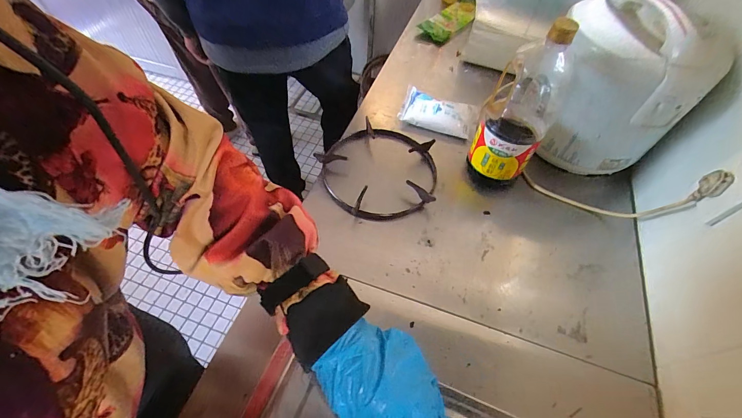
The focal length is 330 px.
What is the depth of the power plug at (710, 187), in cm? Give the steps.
Edges: (691, 195), (734, 174)
Real span ≈ 6.9 cm
Span in pixels = sqrt((734 - 691)^2 + (195 - 174)^2) = 48 px
Depth = focal length * real span / span in pixels = 330 * 6.9 / 48 = 47.4 cm
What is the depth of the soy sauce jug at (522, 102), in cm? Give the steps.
Edges: (572, 18), (478, 183)
Real span ≈ 32.8 cm
Span in pixels = sqrt((572 - 478)^2 + (183 - 18)^2) = 190 px
Depth = focal length * real span / span in pixels = 330 * 32.8 / 190 = 57.0 cm
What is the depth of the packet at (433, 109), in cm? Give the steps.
Edges: (402, 103), (471, 125)
Real span ≈ 16.5 cm
Span in pixels = sqrt((471 - 402)^2 + (125 - 103)^2) = 72 px
Depth = focal length * real span / span in pixels = 330 * 16.5 / 72 = 75.6 cm
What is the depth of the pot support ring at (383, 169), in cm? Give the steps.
Edges: (319, 173), (437, 173)
Real span ≈ 23.2 cm
Span in pixels = 437 - 319 = 118 px
Depth = focal length * real span / span in pixels = 330 * 23.2 / 118 = 64.9 cm
